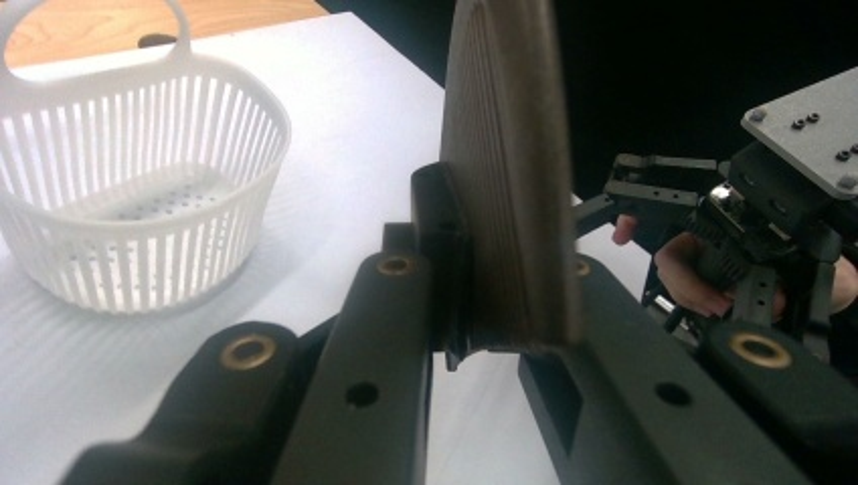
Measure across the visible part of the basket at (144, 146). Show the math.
Physical size: about 12.0 cm
Opposite edges: (107, 71), (188, 297)
Apparent size = sqrt((188 - 107)^2 + (297 - 71)^2) = 240 px
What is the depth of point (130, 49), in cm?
38.5
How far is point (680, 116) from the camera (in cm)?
66.1
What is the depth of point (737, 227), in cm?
22.5
